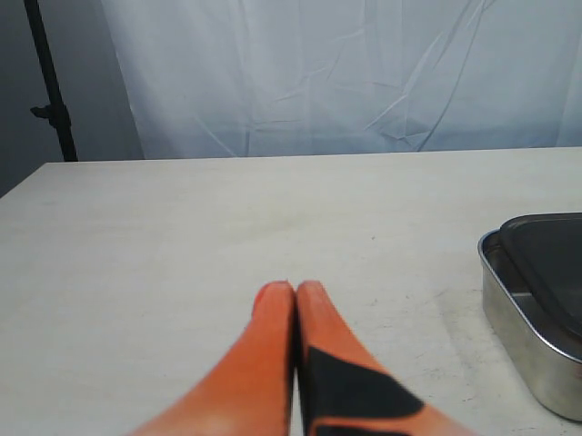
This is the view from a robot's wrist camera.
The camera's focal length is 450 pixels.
Prompt: how much to nudge the hand left or right for the lid at column 542, row 244
Round it. Tell me briefly.
Response: Something like 20 centimetres to the right.

Prompt: Is the lid at column 542, row 244 beyond where the jaws end up after a 12 centimetres advance along their pointing direction? Write 1 for yes and 0 for no.
Response: 1

